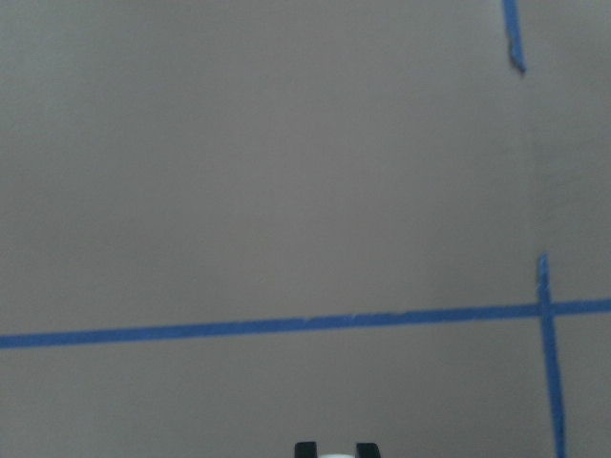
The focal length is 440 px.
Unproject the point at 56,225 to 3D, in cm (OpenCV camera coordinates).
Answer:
(-17.9, -0.4, 31.9)

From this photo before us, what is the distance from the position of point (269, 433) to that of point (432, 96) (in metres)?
0.26

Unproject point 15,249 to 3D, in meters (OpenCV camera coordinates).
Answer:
(-0.210, 0.013, 0.319)

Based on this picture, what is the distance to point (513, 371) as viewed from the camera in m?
0.31

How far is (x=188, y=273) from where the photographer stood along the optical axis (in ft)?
1.03

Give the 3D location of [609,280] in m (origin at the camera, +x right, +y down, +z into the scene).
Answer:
(0.211, 0.034, 0.306)

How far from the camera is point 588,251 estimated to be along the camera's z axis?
0.31 m

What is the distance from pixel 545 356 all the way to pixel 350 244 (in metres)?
0.15

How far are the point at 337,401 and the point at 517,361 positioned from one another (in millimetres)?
128

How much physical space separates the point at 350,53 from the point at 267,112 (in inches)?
2.87

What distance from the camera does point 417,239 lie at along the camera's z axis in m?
0.31

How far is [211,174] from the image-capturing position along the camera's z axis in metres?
0.32

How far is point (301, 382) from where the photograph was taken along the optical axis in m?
0.31

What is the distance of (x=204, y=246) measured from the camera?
1.034 ft

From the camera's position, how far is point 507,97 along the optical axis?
12.33 inches

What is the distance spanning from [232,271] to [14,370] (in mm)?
173

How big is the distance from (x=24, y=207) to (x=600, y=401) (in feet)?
1.41

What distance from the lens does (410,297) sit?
0.31m
